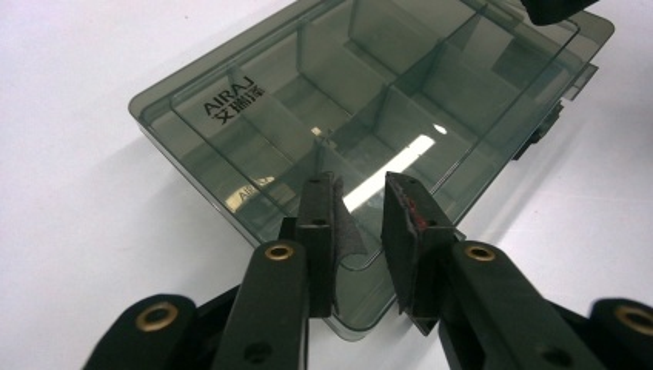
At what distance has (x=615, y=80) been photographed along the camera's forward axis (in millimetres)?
243

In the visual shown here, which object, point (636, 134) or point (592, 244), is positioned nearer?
point (592, 244)

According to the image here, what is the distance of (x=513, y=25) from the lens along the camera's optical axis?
0.200m

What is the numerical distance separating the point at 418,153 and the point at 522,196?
0.069m

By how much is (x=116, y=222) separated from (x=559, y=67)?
0.841 ft

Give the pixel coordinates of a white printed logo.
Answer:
[228, 99]

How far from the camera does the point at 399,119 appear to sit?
0.576 feet

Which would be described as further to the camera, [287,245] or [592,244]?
[592,244]

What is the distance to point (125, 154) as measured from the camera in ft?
0.595

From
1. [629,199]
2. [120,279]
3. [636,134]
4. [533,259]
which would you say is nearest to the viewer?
[120,279]

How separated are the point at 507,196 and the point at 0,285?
25.6 cm

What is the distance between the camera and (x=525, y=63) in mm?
206

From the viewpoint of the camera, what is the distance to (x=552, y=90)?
0.595 feet

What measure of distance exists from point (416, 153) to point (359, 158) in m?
0.032

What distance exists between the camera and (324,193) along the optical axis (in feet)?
0.311

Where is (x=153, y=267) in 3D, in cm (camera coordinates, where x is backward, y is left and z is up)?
(-15.7, 8.2, -3.9)

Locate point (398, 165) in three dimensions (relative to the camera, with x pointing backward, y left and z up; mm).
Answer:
(-193, -41, 11)

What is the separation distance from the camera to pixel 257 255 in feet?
0.236
